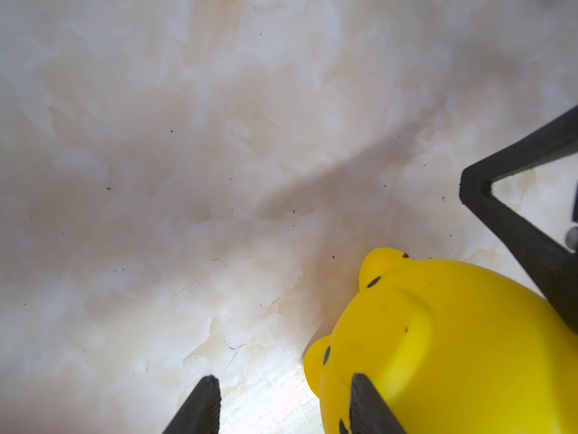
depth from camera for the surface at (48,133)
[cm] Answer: 14.9
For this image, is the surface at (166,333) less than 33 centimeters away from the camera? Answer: yes
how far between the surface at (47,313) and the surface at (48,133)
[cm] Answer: 8.4
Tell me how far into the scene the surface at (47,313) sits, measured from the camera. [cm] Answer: 14.9
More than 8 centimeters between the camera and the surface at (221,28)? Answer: yes
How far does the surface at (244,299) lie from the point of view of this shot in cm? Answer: 16.7
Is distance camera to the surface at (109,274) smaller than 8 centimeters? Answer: no
